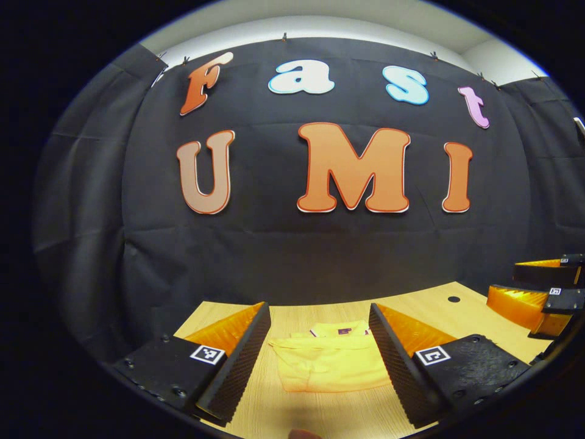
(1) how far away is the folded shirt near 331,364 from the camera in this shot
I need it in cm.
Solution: 34.2 centimetres
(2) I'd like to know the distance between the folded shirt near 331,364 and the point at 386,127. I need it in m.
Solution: 0.837 metres
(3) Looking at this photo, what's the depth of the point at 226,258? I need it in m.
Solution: 0.669 metres
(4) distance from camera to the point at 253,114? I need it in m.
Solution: 0.609 metres
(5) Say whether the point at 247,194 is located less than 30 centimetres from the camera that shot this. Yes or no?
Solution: no
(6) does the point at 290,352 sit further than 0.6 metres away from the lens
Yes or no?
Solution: no
